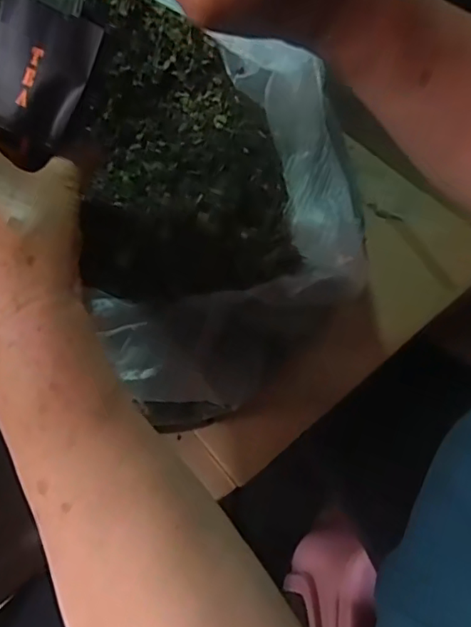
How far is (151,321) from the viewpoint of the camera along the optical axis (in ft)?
0.979

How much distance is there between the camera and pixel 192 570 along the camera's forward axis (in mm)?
206

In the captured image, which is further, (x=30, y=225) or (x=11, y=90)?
(x=11, y=90)

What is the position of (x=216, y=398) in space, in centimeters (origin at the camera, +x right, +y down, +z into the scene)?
(-1.1, 4.9, 31.7)

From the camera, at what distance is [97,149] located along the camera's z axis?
0.423 m

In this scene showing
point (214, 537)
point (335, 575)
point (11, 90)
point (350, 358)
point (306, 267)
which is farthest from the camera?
point (335, 575)

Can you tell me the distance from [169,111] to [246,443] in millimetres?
243

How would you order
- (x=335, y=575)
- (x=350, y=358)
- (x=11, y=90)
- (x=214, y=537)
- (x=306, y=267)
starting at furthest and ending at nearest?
(x=335, y=575) > (x=350, y=358) > (x=306, y=267) > (x=11, y=90) > (x=214, y=537)

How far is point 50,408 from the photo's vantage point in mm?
208

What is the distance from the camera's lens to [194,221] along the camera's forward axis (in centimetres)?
32.7

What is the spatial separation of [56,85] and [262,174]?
6.31 inches

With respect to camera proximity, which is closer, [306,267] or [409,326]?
[306,267]

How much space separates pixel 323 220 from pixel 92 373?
0.203 m

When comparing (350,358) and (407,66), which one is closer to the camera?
(407,66)

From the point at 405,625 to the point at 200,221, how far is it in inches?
8.80

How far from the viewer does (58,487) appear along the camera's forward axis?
0.208m

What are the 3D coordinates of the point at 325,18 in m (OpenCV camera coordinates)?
(0.040, -0.131, 0.244)

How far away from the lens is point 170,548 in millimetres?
207

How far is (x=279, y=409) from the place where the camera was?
0.371 meters

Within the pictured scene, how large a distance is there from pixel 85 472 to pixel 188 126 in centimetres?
27.4

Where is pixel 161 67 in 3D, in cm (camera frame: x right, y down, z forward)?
(-5.4, -17.9, 39.2)

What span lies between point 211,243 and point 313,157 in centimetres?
10.6

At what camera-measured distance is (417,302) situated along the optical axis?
42.8cm
